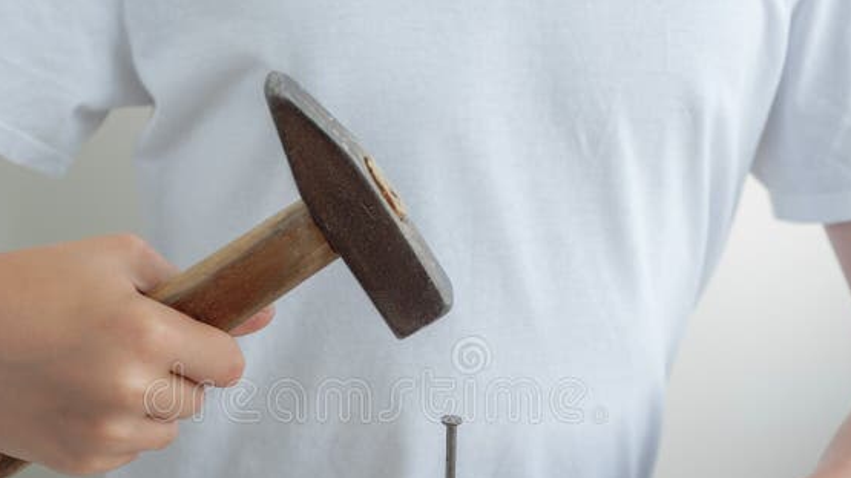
longest extent of the hammer head at (358, 210): 110 mm
the hammer head at (358, 210)_width: 30 mm
Euclidean distance the hammer at (207, 297) to the hammer head at (358, 210): 75 mm
